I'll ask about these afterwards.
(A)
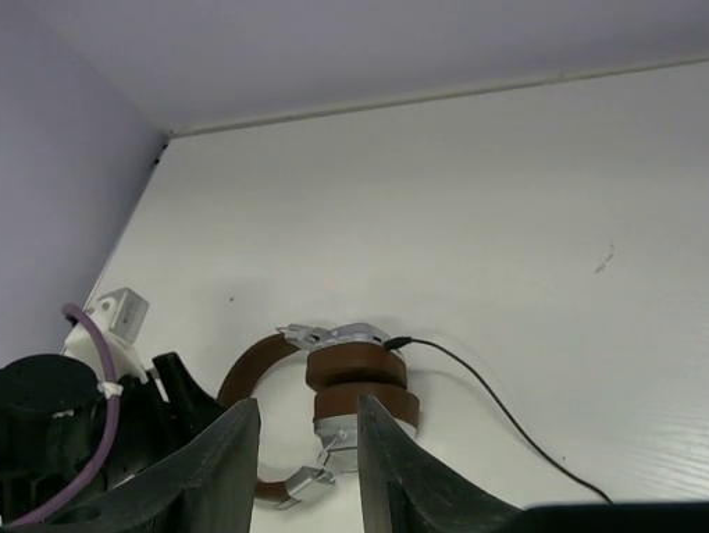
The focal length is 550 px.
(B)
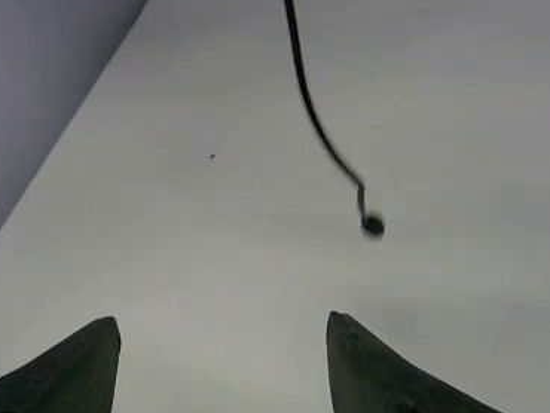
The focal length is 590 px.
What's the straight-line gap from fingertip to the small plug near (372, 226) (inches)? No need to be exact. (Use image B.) 7
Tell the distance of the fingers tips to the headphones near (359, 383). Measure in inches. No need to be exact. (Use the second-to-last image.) 10
